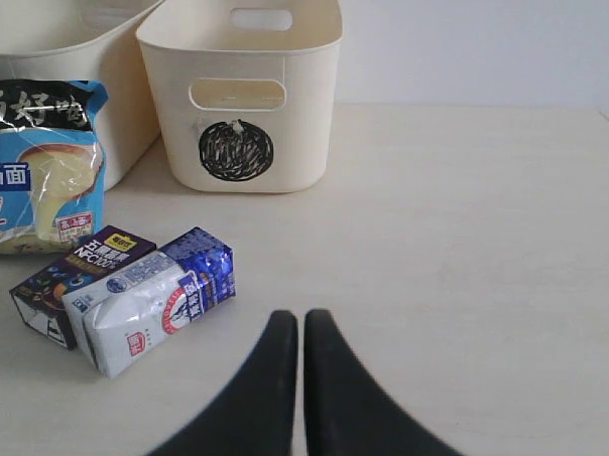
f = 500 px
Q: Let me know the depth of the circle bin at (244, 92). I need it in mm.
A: 495 mm or so.
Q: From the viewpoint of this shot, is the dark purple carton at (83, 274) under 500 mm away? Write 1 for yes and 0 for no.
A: 1
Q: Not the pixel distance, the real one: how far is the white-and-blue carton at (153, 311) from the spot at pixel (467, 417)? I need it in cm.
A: roughly 19.9 cm
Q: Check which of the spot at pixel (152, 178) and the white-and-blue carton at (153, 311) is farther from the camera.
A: I think the spot at pixel (152, 178).
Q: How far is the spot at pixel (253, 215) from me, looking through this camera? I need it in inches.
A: Estimated at 17.9 in.
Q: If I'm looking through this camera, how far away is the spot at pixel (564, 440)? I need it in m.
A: About 0.288 m from the camera.
